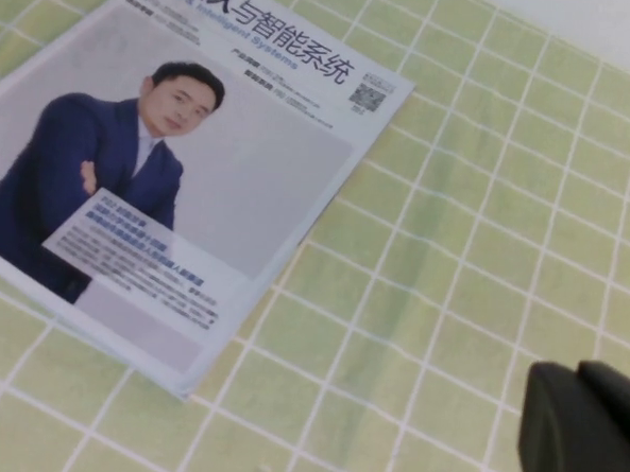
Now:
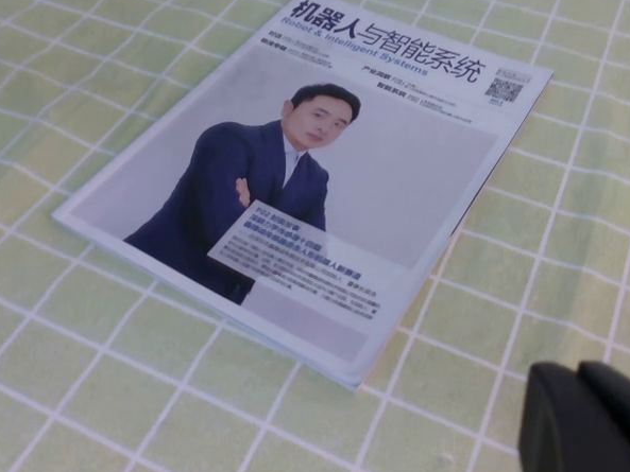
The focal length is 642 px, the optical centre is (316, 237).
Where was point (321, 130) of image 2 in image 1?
[180, 117]
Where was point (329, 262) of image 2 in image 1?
[173, 265]
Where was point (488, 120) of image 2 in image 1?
[349, 127]
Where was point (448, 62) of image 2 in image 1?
[319, 57]
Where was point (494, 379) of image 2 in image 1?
[318, 393]
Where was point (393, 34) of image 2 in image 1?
[268, 16]
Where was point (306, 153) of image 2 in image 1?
[162, 140]
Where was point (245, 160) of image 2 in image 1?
[95, 141]
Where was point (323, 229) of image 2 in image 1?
[171, 228]
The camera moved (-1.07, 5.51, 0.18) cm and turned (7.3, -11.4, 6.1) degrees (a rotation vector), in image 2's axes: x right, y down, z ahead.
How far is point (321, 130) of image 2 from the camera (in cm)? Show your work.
Match in image 1: (180, 117)
Lens distortion: small
With the camera's turn undone = (180, 117) rotated by (-7.3, 11.4, -6.1) degrees = (303, 210)
Parallax in y = 210 - 130 = 80 px
Pixels from centre = 210 - 237 = -27 px
Depth = (focal length * move down - pixels from centre * move ahead) / parallax = (642 * 5.51 - (-27) * 0.18) / 80 = (3537.42 - (-4.86)) / 80 = 3542.28 / 80 = 44.3 cm
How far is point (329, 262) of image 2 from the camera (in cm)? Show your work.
Match in image 1: (173, 265)
Lens distortion: small
With the camera's turn undone = (173, 265) rotated by (-7.3, 11.4, -6.1) degrees = (310, 355)
Parallax in y = 355 - 262 = 93 px
Pixels from centre = 355 - 237 = 118 px
Depth = (focal length * move down - pixels from centre * move ahead) / parallax = (642 * 5.51 - 118 * 0.18) / 93 = (3537.42 - 21.24) / 93 = 3516.18 / 93 = 37.8 cm
